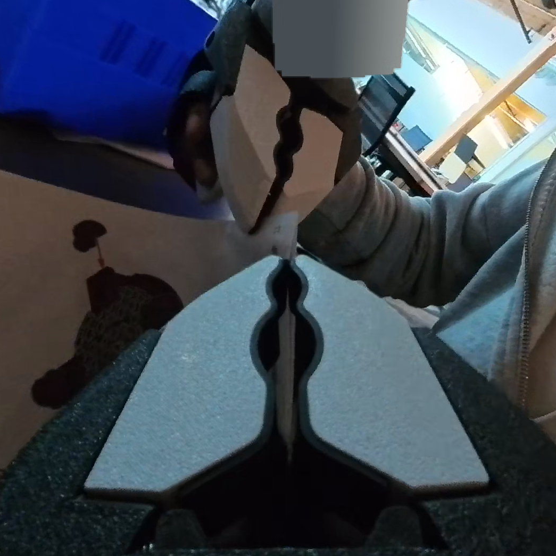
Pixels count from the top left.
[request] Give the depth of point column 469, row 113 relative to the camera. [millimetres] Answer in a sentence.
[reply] Point column 469, row 113 sits 4900mm from the camera.
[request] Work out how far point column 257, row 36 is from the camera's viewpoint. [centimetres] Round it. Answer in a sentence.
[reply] Point column 257, row 36 appears at a camera distance of 20cm.
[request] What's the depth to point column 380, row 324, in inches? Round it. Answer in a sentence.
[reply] Point column 380, row 324 appears at a camera distance of 4in.
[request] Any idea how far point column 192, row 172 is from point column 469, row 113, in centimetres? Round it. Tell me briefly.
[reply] Straight-line distance, point column 192, row 172 to point column 469, row 113: 549cm.
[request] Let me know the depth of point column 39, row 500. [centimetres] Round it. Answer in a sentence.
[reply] The range from the camera to point column 39, row 500 is 6cm.
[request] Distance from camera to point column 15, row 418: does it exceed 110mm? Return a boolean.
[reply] true
